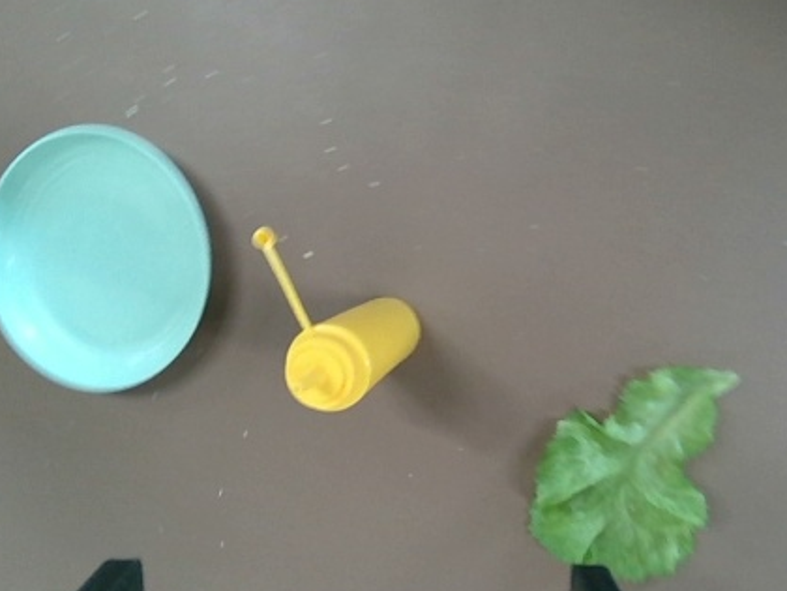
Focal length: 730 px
If detections are sorted by top-left-origin y in ascending order, which comes first, the green lettuce leaf or the yellow squeeze bottle located at (341, 355)? Answer: the yellow squeeze bottle
Suppose the picture were reflected as in a mirror. Where would the gripper sit relative to the green lettuce leaf, right or left? Answer: right
If I tell someone standing where the camera is to look left of the green lettuce leaf to find the yellow squeeze bottle located at (341, 355), is that correct advice? Answer: yes
